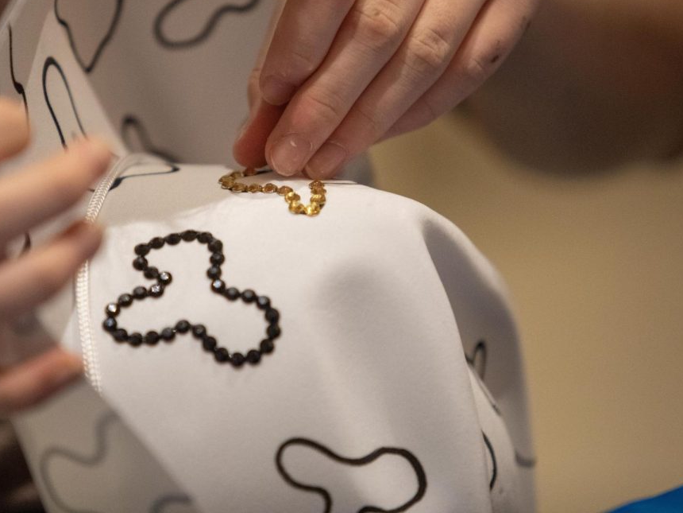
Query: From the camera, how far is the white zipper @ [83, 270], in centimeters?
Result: approximately 31.5cm
